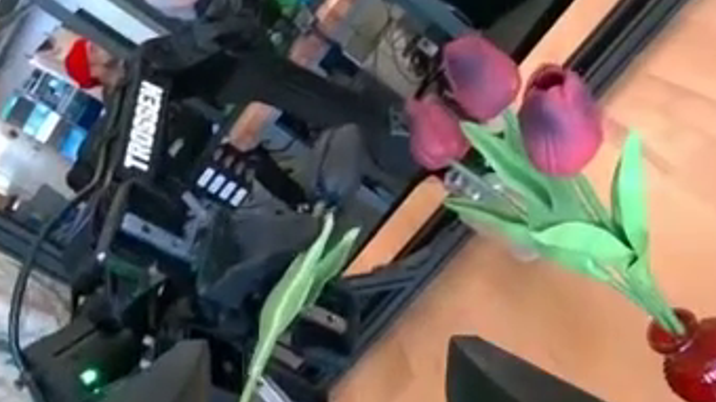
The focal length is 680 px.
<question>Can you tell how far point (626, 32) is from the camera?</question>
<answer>Point (626, 32) lies at roughly 0.801m from the camera.</answer>
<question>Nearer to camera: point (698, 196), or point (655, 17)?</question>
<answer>Between point (698, 196) and point (655, 17), the one more in the foreground is point (698, 196).</answer>
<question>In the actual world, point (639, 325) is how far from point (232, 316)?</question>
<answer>The vector from point (639, 325) to point (232, 316) has a length of 0.369m.</answer>
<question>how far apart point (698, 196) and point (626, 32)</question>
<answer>In the real scene, point (698, 196) and point (626, 32) are separated by 0.256m, point to point.</answer>
